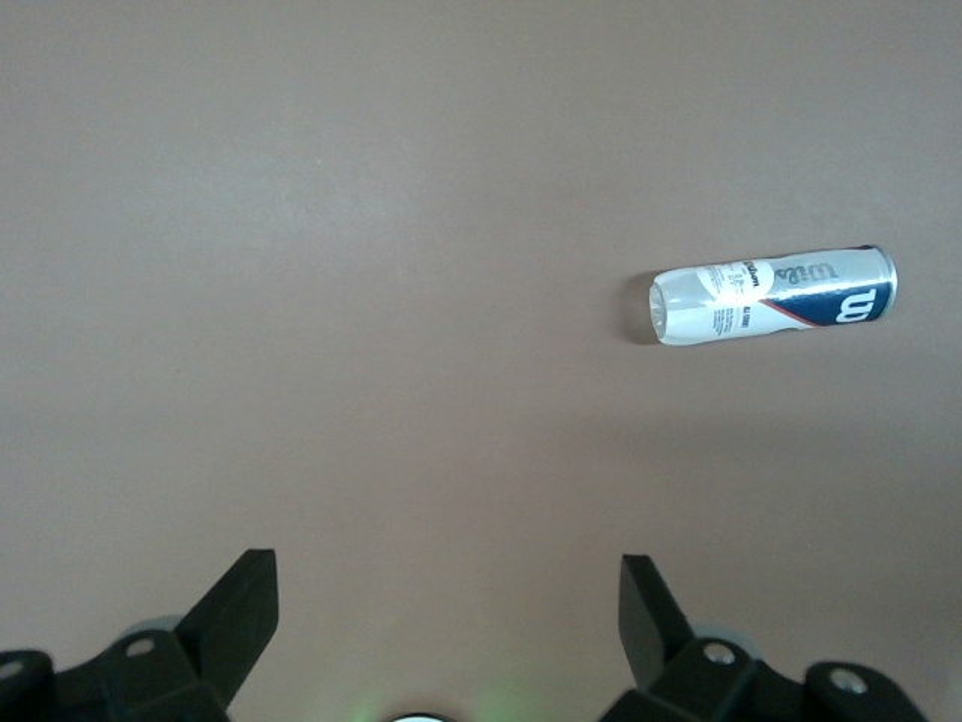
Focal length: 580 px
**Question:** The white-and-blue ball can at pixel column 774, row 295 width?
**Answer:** ~6.7 centimetres

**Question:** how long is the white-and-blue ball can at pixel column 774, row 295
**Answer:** ~22.2 centimetres

